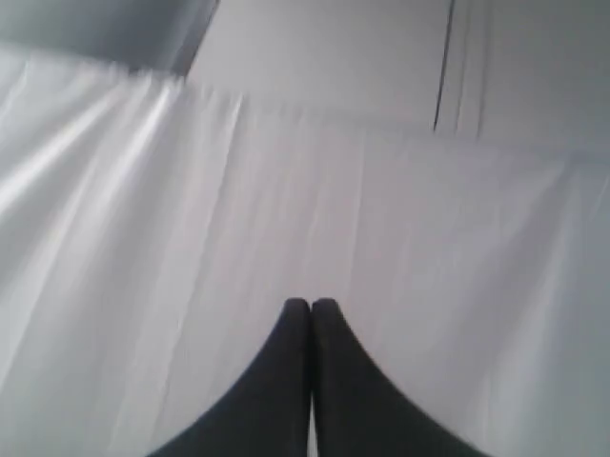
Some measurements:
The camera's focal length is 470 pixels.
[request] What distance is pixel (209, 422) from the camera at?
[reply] About 68 millimetres.
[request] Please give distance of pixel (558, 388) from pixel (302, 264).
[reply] About 328 millimetres.
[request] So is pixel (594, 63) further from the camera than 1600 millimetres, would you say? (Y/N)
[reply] N.
